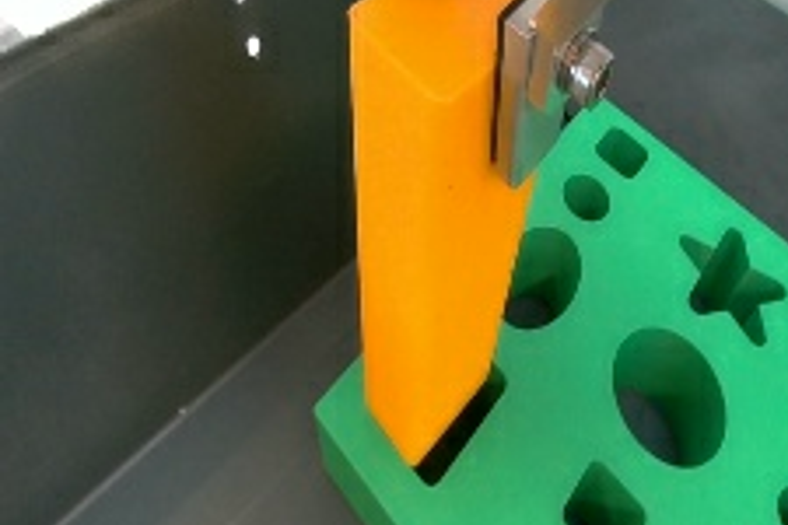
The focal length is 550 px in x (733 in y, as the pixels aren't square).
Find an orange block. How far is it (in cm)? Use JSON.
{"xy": [439, 229], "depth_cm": 13.5}
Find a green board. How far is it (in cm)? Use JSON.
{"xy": [681, 442], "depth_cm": 28.4}
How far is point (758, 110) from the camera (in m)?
0.345
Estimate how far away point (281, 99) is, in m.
0.269
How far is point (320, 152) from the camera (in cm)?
29.5
